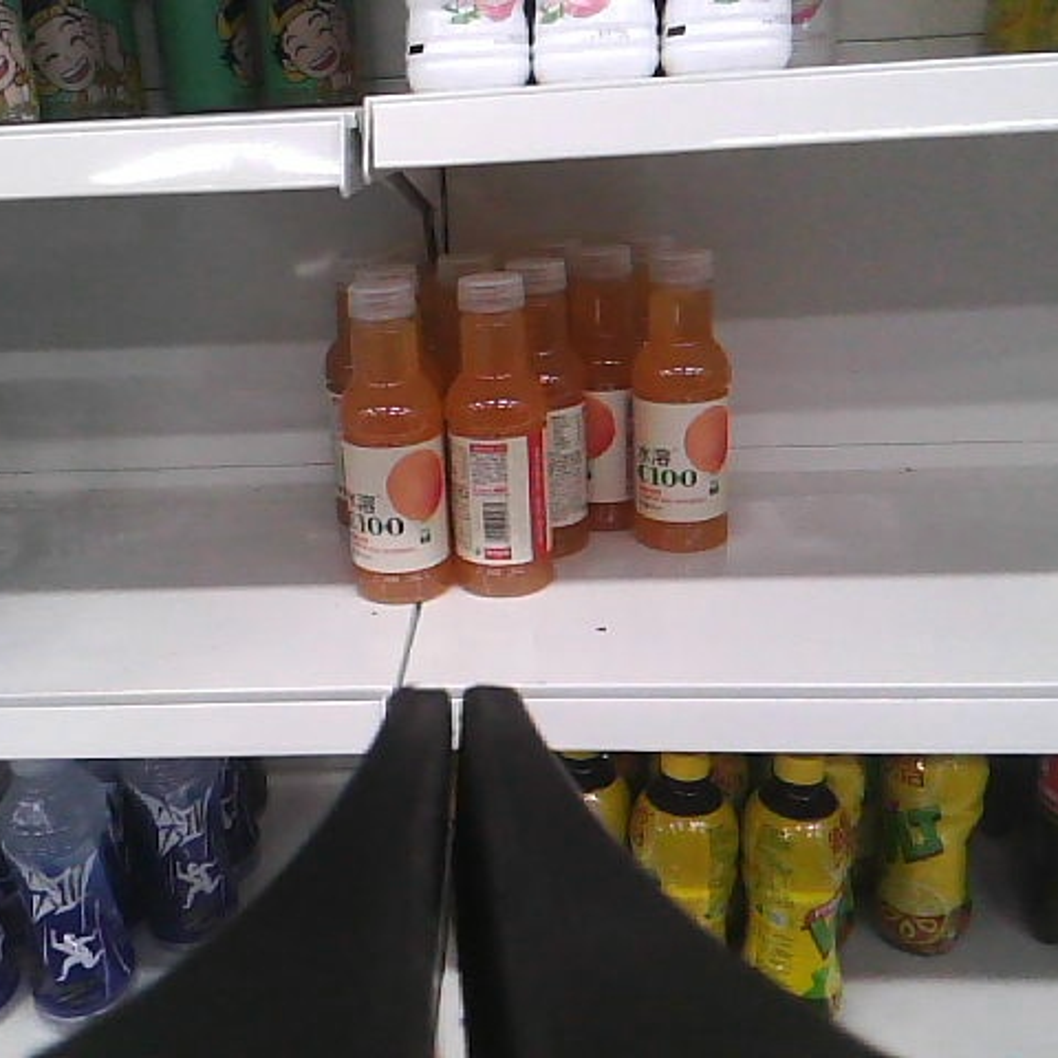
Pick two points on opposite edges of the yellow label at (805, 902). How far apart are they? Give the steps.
Actual size ≈ 5.1 cm
Edges: (751, 900), (837, 904)
Apparent size = sqrt((837 - 751)^2 + (904 - 900)^2) = 86 px
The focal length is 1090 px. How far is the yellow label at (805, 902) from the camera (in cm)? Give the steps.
Distance = focal length * actual size / apparent size = 1090 * 5.1 / 86 = 64.6 cm
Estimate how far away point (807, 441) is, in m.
0.86
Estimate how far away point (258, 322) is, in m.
0.88
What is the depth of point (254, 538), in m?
0.80
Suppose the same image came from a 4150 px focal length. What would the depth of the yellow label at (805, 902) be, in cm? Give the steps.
Distance = focal length * actual size / apparent size = 4150 * 5.1 / 86 = 246.1 cm
